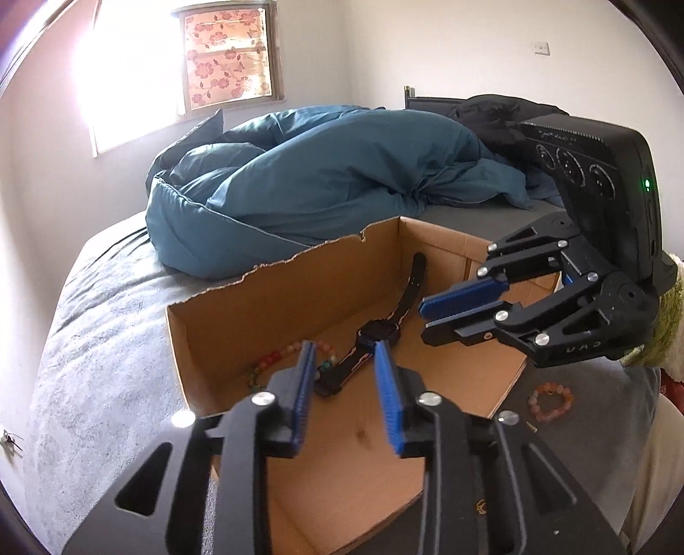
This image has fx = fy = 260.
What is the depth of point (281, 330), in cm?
29.1
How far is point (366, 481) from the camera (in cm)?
17.2
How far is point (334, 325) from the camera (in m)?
0.337
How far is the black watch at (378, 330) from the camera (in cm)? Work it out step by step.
Actual size ≈ 4.3 cm
Opposite edges: (367, 321), (395, 344)
Size in the image = √((395 − 367)² + (344 − 321)²) = 36 px
Distance from the camera = focal length × actual size ÷ size in the image = 260 × 4.3 ÷ 36 = 31.1 cm
